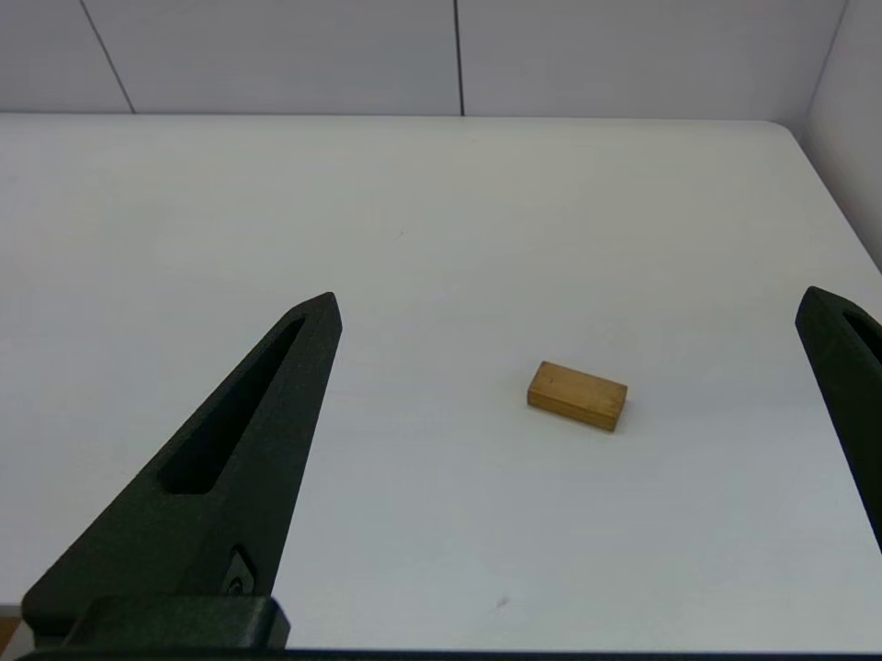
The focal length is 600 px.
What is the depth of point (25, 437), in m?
0.358
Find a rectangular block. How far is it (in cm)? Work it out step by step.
Position in the image: (570, 393)
Edges: (532, 381), (621, 409)
Apparent size = √((621 − 532)² + (409 − 381)²) = 93 px
Actual size ≈ 5.6 cm
Depth = focal length × actual size ÷ apparent size = 600 × 5.6 ÷ 93 = 36.1 cm
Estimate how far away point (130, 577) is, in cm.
6.3
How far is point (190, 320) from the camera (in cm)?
43.1
